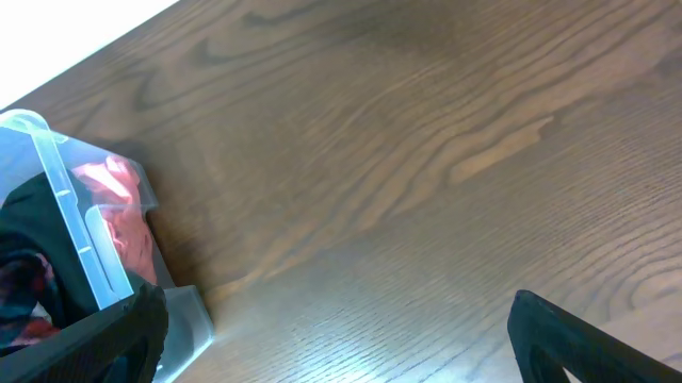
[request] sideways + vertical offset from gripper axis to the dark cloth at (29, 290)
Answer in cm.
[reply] 25.9 left and 12.5 down
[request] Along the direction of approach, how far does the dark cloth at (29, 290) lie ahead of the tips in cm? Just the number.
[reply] 15.2
